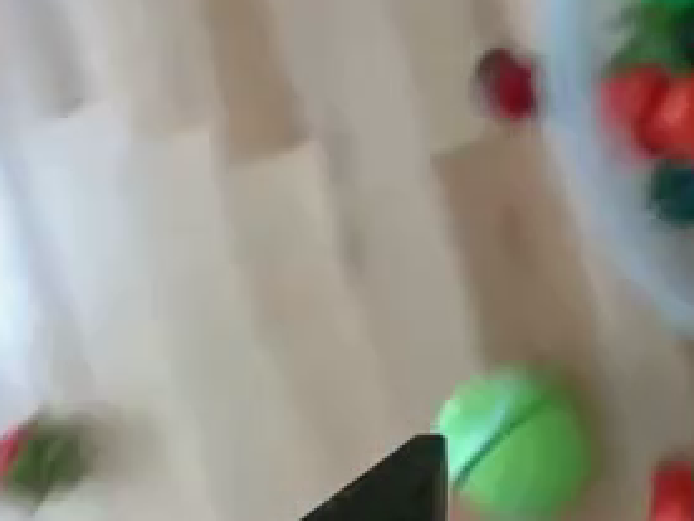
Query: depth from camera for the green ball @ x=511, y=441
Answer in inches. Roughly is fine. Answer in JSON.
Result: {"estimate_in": 10}
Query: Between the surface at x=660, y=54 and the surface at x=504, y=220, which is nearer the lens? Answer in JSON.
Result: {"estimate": "surface at x=660, y=54"}
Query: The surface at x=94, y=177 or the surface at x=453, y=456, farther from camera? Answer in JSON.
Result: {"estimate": "surface at x=94, y=177"}
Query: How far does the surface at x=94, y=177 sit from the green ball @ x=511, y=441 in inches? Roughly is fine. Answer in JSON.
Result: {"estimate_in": 8}
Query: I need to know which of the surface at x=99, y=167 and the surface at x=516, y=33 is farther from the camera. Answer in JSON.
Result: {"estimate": "surface at x=99, y=167"}
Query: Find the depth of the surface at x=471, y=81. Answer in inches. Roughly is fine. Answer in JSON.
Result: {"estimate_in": 11}
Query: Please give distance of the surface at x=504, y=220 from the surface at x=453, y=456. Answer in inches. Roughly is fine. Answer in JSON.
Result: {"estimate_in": 3}
